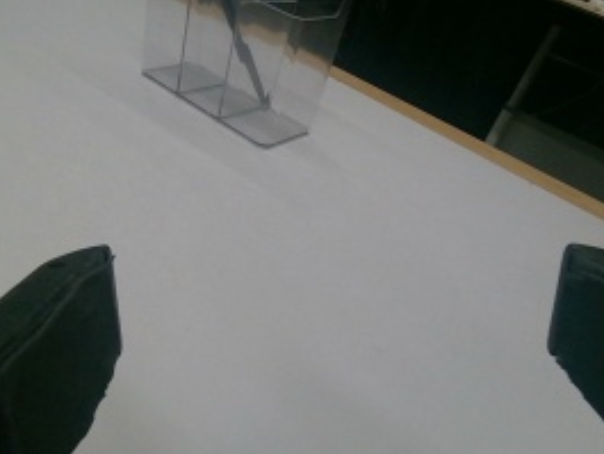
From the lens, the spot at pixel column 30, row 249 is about 20 centimeters away.
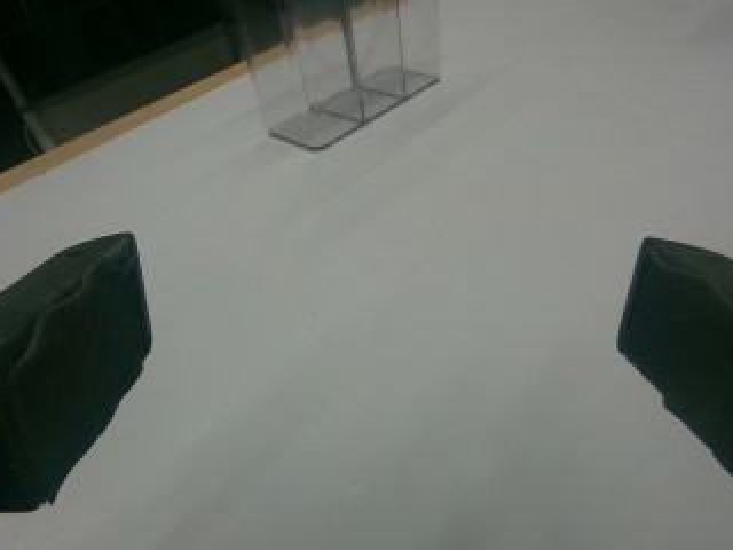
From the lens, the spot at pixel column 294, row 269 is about 23 centimeters away.
